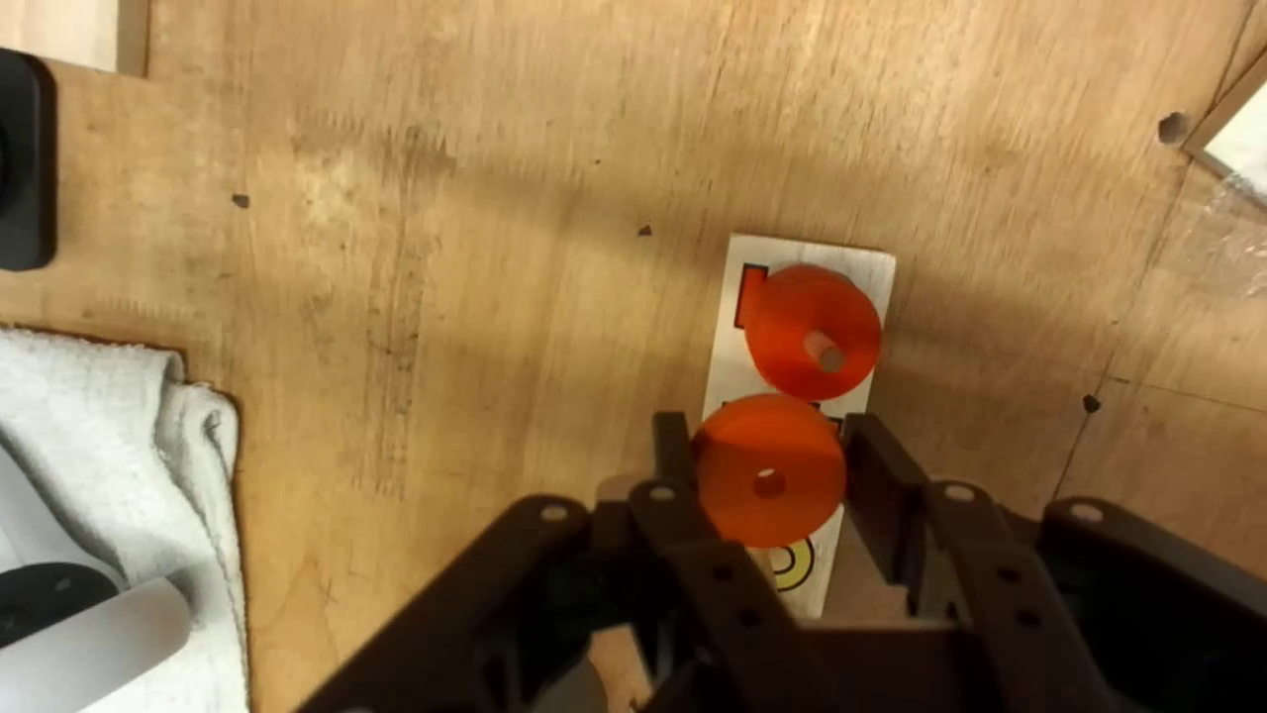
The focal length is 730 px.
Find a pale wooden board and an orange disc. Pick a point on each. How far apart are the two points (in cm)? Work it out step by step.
Pale wooden board: pixel (868, 265), depth ≈ 23.7 cm
Orange disc: pixel (767, 447), depth ≈ 16.4 cm
Offset across the image ≈ 6.8 cm
Depth offset = 23.7 - 16.4 = 7.3 cm
Straight-line distance = sqrt(offset across the image^2 + depth offset^2) = sqrt(6.8^2 + 7.3^2) = 10.0 cm
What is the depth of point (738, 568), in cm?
9.8
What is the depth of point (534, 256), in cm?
25.1
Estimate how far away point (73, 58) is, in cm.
23.5
